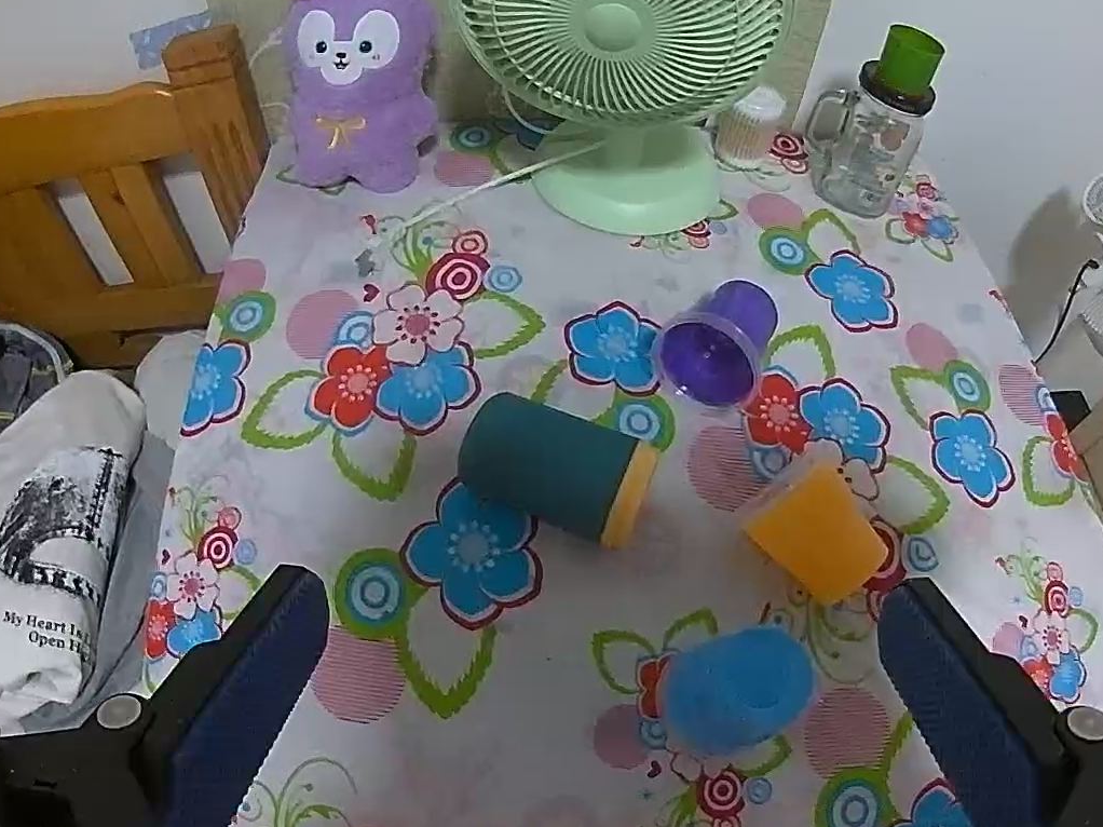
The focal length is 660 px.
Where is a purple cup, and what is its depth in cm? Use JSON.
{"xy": [709, 352], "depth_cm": 47.2}
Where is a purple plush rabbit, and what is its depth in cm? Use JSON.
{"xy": [362, 35], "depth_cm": 46.2}
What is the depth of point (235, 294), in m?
0.483
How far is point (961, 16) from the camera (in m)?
0.555
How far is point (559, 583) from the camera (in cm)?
38.5
